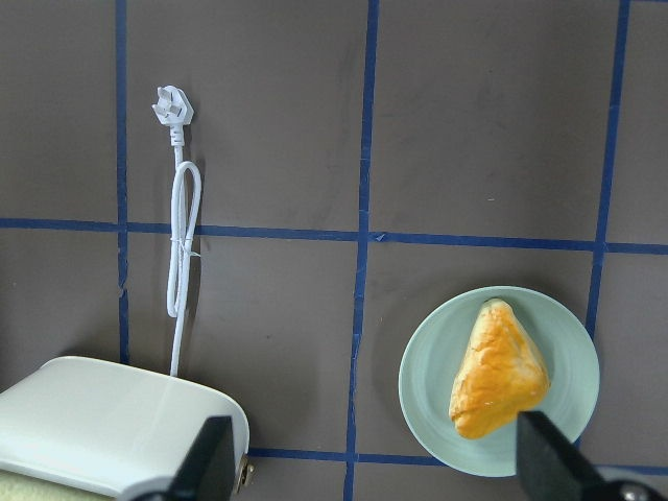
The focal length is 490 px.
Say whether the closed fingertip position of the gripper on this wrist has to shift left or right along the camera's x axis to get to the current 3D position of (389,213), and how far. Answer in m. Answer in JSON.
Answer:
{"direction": "right", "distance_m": 0.042}

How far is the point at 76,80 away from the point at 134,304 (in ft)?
0.757

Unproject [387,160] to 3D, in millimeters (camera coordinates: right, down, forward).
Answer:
(51, -90, 481)

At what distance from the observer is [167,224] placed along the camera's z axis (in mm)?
498

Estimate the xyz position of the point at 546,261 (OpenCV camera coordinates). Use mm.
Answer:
(212, 11, 491)

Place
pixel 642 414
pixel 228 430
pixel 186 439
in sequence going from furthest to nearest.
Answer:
pixel 642 414 > pixel 186 439 > pixel 228 430

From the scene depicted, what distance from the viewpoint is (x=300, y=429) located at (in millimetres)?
525

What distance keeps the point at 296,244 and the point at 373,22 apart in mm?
227

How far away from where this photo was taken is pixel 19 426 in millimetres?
373

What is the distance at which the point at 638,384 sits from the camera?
506mm

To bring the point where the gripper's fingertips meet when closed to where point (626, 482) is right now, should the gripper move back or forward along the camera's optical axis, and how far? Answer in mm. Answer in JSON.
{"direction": "back", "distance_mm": 54}

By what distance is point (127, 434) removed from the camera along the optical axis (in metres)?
0.390

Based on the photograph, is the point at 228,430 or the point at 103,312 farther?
the point at 103,312

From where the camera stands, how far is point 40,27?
0.471 meters

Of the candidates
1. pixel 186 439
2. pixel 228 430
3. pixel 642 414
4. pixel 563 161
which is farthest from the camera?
pixel 642 414

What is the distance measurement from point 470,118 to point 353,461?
0.380 metres

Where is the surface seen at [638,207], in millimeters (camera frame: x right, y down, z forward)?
(299, -43, 480)

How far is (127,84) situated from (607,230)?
498mm

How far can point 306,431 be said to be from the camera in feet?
1.722

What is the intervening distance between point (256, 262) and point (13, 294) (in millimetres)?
263

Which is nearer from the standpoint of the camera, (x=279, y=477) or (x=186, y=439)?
(x=186, y=439)

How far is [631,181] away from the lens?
0.477 meters

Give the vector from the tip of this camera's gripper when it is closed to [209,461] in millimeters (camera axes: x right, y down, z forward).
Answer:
(-43, -5, -40)

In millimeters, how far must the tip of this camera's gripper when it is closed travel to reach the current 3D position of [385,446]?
398

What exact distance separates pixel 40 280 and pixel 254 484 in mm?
318

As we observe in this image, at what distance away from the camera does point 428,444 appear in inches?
19.67

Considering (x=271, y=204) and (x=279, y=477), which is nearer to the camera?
(x=271, y=204)
